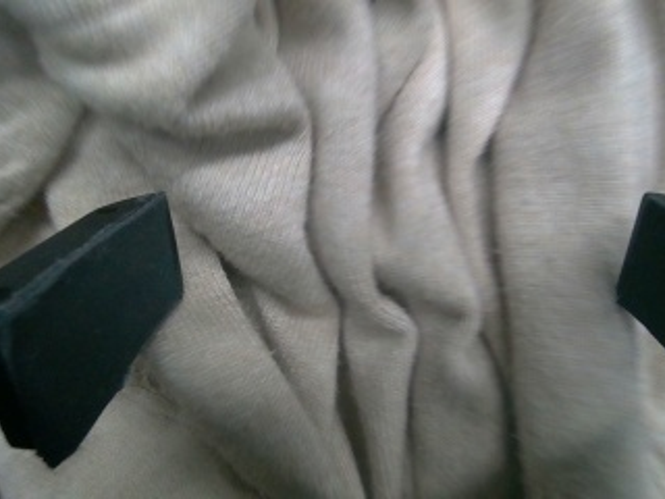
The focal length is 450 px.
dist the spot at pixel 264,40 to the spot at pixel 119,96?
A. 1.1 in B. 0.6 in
A.
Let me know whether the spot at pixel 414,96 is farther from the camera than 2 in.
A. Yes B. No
A.
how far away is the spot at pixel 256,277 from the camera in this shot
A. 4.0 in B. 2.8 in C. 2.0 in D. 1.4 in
A.
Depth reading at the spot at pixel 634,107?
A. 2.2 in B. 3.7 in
B.
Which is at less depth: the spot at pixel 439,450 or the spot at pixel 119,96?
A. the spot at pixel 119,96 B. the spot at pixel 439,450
A.
